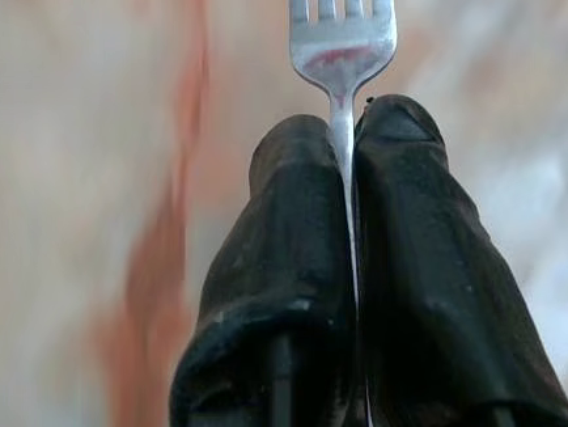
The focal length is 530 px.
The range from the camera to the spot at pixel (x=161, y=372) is 12.8 cm.
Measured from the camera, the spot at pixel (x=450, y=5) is 18.9 cm away.
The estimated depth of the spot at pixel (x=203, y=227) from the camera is 14.8 cm.
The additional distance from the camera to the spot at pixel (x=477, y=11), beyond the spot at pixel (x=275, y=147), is 9.6 cm.
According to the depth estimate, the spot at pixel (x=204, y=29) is 19.9 cm from the camera.
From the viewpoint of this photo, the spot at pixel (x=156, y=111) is 17.7 cm away.
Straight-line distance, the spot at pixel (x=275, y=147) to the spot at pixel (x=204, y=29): 12.7 cm.
